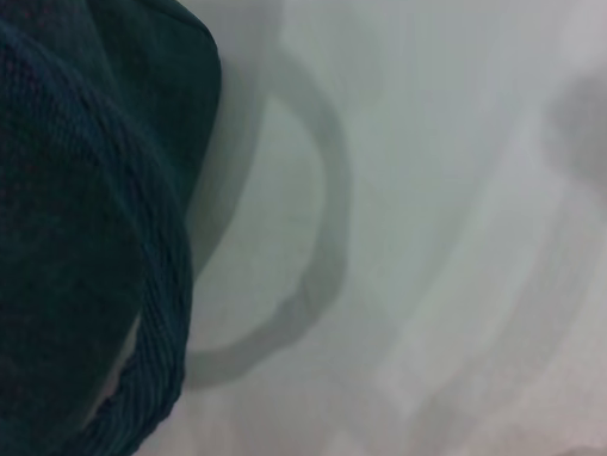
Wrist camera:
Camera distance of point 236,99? 0.277 m.
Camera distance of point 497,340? 0.220 m.
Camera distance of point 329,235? 0.249 m.
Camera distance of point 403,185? 0.243 m.
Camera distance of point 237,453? 0.242 m.
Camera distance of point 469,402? 0.219 m.
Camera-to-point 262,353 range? 0.248 m.
